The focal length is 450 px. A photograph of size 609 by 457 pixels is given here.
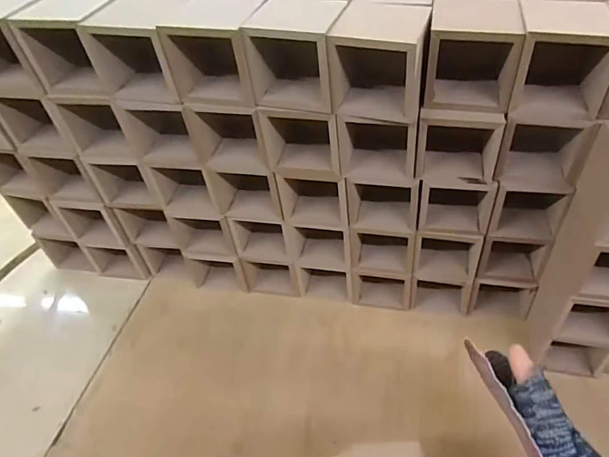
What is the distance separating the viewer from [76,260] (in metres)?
0.593

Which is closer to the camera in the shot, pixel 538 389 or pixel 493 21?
pixel 538 389

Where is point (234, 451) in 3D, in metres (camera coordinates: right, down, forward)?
(-0.057, 0.193, 0.413)

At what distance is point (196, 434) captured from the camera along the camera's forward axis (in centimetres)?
42.8

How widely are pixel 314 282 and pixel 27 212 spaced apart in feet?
1.081

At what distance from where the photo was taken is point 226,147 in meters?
0.416

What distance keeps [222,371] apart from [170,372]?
53 millimetres

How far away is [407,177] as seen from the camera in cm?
35.7

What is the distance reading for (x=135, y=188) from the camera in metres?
0.486

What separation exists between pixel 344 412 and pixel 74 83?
1.202 ft

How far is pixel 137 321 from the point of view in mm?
527

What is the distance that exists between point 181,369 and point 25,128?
0.888ft

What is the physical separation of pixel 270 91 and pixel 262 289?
0.248 m

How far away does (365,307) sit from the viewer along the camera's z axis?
49.0 cm

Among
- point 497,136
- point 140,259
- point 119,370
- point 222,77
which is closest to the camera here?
point 497,136

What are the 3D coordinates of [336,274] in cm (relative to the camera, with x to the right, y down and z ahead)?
(4.1, 5.3, 52.5)

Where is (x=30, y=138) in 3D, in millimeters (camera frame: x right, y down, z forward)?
(-252, -85, 454)

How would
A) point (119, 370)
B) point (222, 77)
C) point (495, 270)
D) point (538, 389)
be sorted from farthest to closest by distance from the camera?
point (119, 370) > point (495, 270) > point (222, 77) > point (538, 389)

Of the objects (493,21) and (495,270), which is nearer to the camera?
(493,21)

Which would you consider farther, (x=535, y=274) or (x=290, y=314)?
(x=290, y=314)

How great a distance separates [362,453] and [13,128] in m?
0.407

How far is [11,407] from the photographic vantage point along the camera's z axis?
47.2 centimetres

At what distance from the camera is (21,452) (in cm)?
44.0
